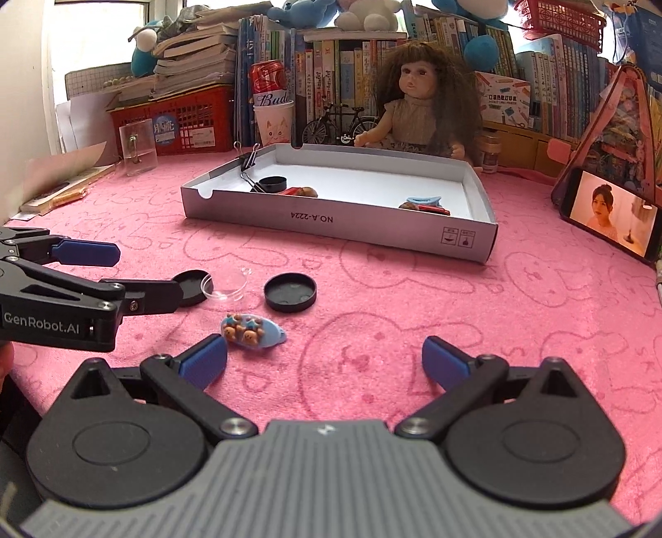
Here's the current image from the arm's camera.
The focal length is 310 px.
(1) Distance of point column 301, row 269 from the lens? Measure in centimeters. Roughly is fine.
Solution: Approximately 23 centimeters
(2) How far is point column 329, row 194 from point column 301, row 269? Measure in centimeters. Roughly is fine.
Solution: Approximately 15 centimeters
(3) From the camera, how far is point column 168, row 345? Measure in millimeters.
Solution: Approximately 161 millimeters
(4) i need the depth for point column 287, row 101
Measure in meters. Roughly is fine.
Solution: Approximately 0.52 meters
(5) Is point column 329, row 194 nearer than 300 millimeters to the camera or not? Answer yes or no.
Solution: No
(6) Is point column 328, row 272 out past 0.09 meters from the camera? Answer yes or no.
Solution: Yes
